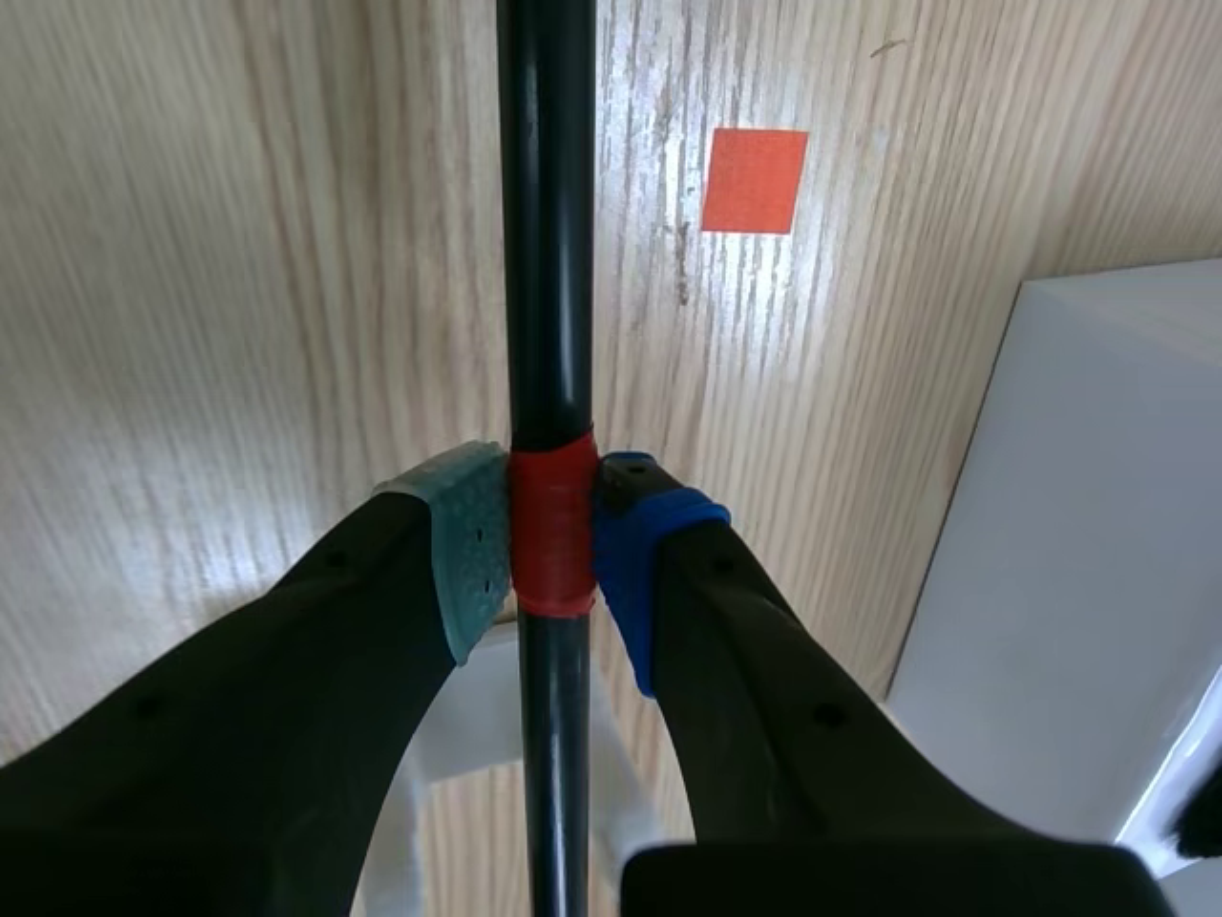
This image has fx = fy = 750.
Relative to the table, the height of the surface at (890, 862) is 4.4 inches.
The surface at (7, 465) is 0.0 inches above the table.
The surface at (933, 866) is 4.4 inches above the table.
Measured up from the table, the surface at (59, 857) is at 3.7 inches.
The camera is 5.0 inches above the table.
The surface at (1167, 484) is 2.0 inches above the table.
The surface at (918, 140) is 0.0 inches above the table.
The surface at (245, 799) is 3.3 inches above the table.
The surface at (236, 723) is 3.2 inches above the table.
